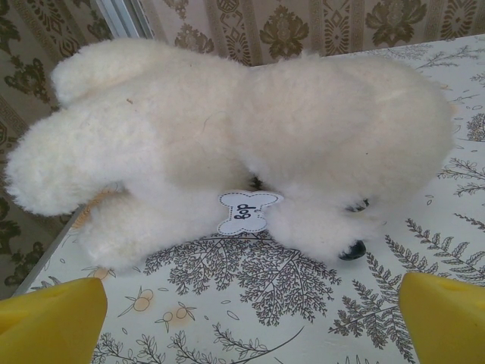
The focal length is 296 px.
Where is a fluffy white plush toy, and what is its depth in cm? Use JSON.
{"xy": [227, 136], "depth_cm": 14.0}
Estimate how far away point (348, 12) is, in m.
0.376
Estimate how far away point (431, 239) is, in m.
0.179
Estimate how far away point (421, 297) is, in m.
0.082
